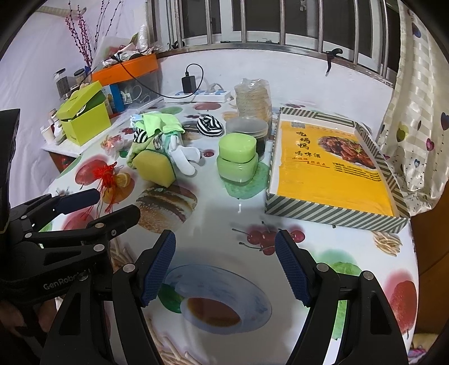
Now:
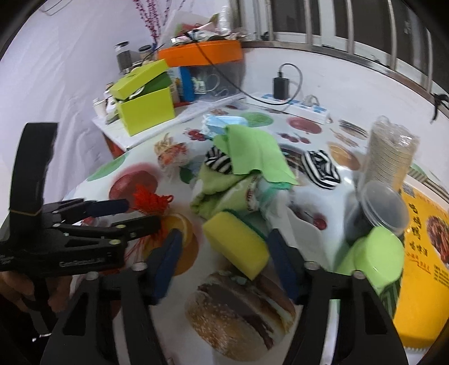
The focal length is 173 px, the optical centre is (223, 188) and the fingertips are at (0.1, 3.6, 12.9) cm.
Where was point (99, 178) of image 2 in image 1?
[64, 174]
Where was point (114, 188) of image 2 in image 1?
[78, 175]
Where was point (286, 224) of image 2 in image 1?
[179, 152]
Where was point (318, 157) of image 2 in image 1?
[205, 119]
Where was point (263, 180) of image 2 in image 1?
[163, 134]
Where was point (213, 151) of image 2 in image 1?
[136, 131]
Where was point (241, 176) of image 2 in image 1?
[151, 137]
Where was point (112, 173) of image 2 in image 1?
[74, 168]
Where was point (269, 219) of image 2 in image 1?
[169, 153]
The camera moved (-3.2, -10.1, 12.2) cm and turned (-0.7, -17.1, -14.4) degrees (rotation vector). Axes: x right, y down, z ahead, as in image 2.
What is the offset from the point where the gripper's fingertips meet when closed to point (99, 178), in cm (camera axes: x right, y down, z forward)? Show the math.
Match in image 1: (64, 174)
Lens distortion: too large to triangulate
Depth ≈ 25.8 cm
Right of the camera ≈ -22.8 cm
Down from the camera ≈ -1.9 cm
From the fingertips = (right, down, depth) - fingertips = (-22.8, -1.9, 25.8) - (0.1, 3.6, 12.9) = (-22.9, -5.5, 12.9) cm
Between the fingers? no
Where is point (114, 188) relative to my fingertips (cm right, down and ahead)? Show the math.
Match in image 1: (78, 175)
Lens distortion: too large to triangulate
Depth ≈ 24.3 cm
Right of the camera ≈ -17.9 cm
Down from the camera ≈ 0.0 cm
From the fingertips = (right, down, depth) - fingertips = (-17.9, 0.0, 24.3) - (0.1, 3.6, 12.9) = (-18.0, -3.6, 11.4) cm
Between the fingers? no
